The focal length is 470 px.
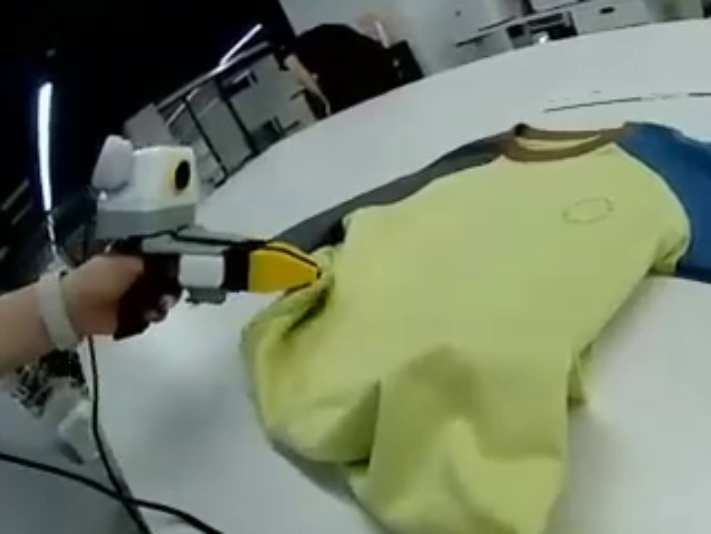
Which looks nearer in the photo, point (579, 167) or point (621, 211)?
point (621, 211)

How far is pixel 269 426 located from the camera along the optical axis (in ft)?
0.84

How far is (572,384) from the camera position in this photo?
0.16 m

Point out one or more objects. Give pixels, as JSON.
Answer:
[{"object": "yellow garment", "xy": [472, 320]}]

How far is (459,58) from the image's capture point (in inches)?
107.17

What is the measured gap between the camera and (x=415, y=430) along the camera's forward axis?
151 millimetres

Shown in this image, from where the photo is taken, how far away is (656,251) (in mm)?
187

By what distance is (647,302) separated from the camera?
0.18m

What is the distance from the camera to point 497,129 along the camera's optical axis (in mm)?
518

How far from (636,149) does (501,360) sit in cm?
25.0

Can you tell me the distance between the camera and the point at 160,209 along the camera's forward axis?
12.61 inches

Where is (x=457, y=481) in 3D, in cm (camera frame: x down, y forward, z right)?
(6.3, 12.6, 2.8)

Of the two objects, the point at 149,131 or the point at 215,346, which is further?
the point at 149,131

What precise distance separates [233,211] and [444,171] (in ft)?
2.14

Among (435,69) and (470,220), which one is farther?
(435,69)

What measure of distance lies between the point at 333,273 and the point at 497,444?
0.760ft

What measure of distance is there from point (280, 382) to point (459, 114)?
21.39 inches

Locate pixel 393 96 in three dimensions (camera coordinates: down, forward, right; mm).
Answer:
(-486, 1281, 79)
